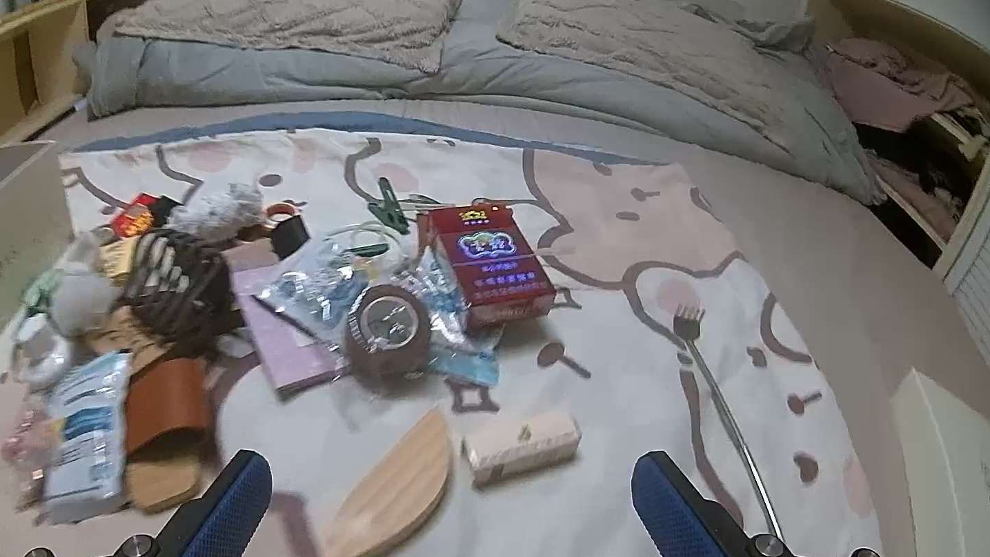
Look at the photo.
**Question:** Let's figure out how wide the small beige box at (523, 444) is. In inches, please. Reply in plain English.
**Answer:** Best guess: 1.0 inches.

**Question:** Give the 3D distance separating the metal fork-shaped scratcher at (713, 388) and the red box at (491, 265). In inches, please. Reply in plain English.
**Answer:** It comes to 6.6 inches.

